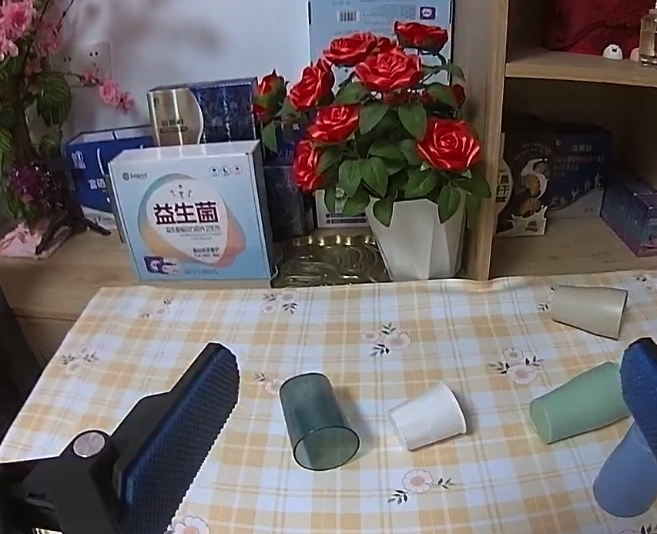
Query: nearer the camera? the teal cup @ 316,420 or the surface at 192,189
1: the teal cup @ 316,420 2: the surface at 192,189
Result: 1
Query: The blue cup @ 626,479 and the surface at 290,336: which of them is farther from the lens?
1: the surface at 290,336 2: the blue cup @ 626,479
Result: 1
Query: Looking at this photo, what's the depth of the surface at 151,300?
1: 151.2 cm 2: 39.2 cm 3: 297.2 cm 4: 77.0 cm
Result: 4
Query: Find the distance between the surface at 207,129 and the camera.
1: 82.4 cm 2: 40.0 cm
Result: 1
Query: Roughly how far is the surface at 561,218 from the surface at 340,169 in the actual scene?
1: 190.1 cm 2: 107.9 cm 3: 61.2 cm
Result: 3
Query: Depth estimate for the surface at 561,218, please.
1: 201.6 cm 2: 94.4 cm
Result: 2
Query: Does the surface at 340,169 appear closer to the camera than the surface at 559,434 in this picture?
1: Yes 2: No
Result: 2
Query: Straight-line distance, the blue cup @ 626,479 to the teal cup @ 316,420?
1: 17.1 cm 2: 30.0 cm
Result: 2
